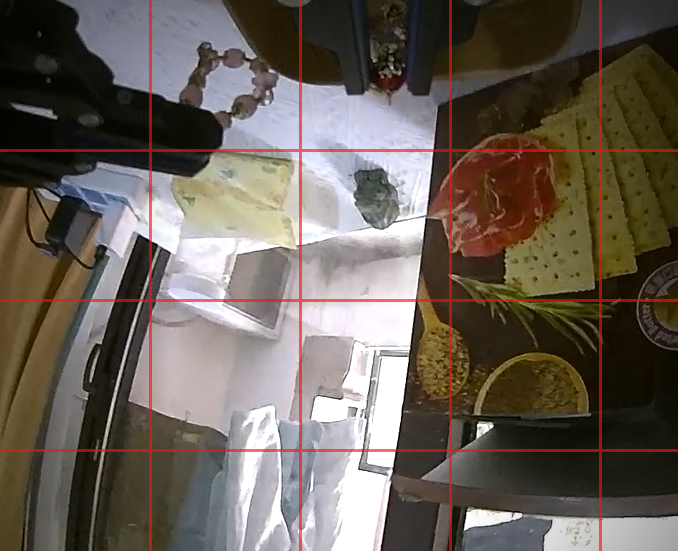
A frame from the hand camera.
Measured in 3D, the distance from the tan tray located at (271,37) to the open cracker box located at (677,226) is 9.0 inches.
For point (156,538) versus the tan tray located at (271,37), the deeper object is point (156,538).
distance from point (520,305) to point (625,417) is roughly 3.0 inches
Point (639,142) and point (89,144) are 9.5 inches apart.
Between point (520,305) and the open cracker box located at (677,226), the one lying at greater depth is point (520,305).
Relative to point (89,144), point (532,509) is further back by 1.2 inches.
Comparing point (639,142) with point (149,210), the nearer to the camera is point (639,142).
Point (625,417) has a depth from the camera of 5.9 inches.
